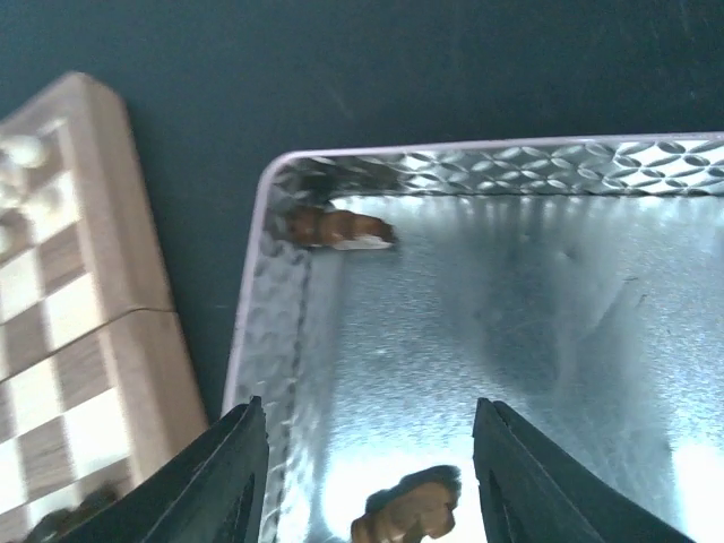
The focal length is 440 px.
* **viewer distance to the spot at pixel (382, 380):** 17.7cm
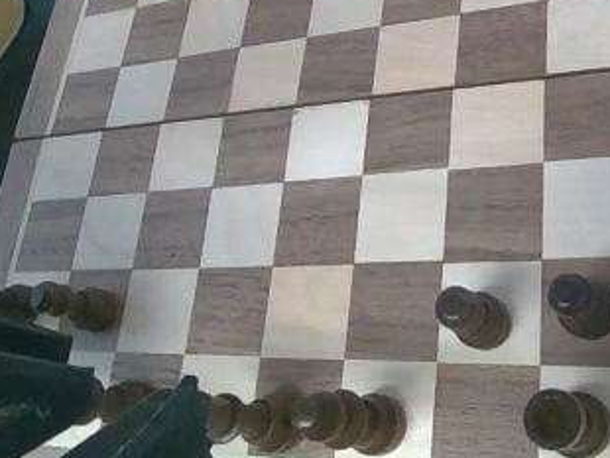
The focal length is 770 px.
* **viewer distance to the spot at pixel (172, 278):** 28.4cm
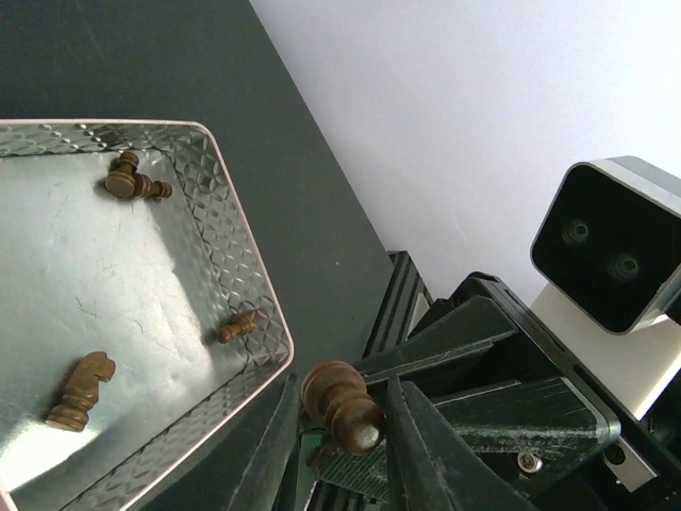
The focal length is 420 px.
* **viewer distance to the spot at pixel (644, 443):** 12.3cm
